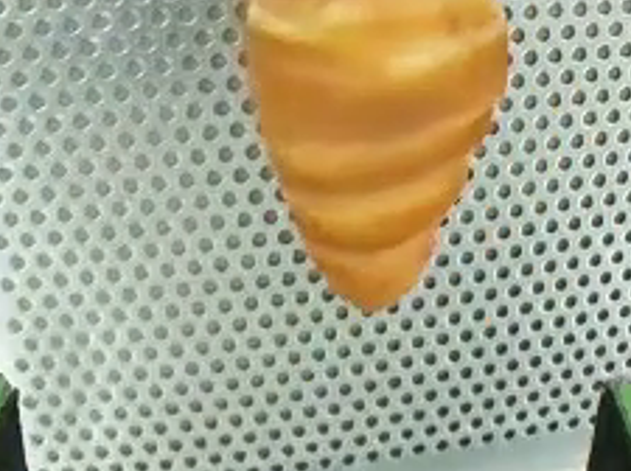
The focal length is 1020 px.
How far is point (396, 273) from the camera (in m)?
0.28
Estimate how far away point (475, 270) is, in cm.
31.8
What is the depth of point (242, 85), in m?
0.29
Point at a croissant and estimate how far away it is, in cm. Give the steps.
Position in the image: (377, 46)
Opposite edges: (244, 73), (498, 1)
Apparent span = sqrt((498 - 244)^2 + (73 - 1)^2) = 264 px
Real span ≈ 6.8 cm
Depth = focal length * real span / apparent span = 1020 * 6.8 / 264 = 26.3 cm
